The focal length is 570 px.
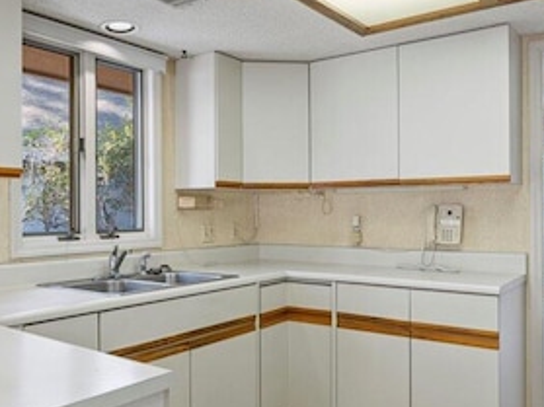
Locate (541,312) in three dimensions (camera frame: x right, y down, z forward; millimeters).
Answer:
(1397, 578, 3137)

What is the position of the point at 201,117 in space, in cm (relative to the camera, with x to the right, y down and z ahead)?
(-43, -51, 337)

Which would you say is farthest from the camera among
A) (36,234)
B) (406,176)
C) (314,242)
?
(314,242)

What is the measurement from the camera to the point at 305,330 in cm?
315

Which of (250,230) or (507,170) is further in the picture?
(250,230)

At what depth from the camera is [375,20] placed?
2.91 metres

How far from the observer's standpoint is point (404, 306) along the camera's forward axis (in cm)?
285

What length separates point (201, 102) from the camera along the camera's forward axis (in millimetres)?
3379

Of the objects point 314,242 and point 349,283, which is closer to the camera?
point 349,283

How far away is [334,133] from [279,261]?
3.17ft

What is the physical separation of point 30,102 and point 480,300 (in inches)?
92.7

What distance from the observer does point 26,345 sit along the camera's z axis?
140 centimetres

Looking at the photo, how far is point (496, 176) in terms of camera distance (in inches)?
117

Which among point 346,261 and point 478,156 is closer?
point 478,156

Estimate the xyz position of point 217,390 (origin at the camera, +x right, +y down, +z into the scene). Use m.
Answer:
(-0.27, 0.90, 2.68)

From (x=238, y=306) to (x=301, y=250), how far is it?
3.74 ft

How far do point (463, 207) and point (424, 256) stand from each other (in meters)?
0.36

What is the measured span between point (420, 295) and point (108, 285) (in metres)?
1.52

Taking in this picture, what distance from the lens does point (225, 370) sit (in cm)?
273

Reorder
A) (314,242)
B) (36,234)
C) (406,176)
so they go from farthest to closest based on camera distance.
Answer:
(314,242) → (406,176) → (36,234)

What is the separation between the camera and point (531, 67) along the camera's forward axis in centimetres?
320

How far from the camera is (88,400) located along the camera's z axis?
103 cm

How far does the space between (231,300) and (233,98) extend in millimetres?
1328
